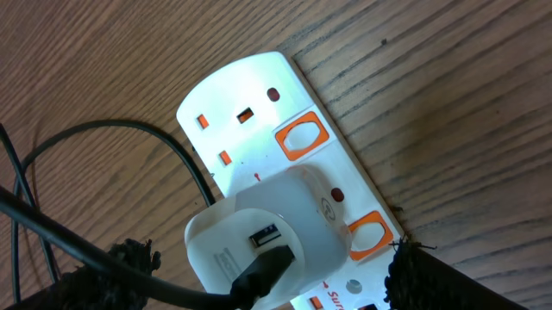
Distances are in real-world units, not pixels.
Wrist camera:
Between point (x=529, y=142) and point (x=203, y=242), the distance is 146 mm.
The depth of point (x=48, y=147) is 229 mm.
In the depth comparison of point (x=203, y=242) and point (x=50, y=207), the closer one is point (x=203, y=242).
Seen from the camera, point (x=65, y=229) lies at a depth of 72 mm.
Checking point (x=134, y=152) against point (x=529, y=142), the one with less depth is point (x=529, y=142).
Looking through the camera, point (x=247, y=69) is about 132 mm away.
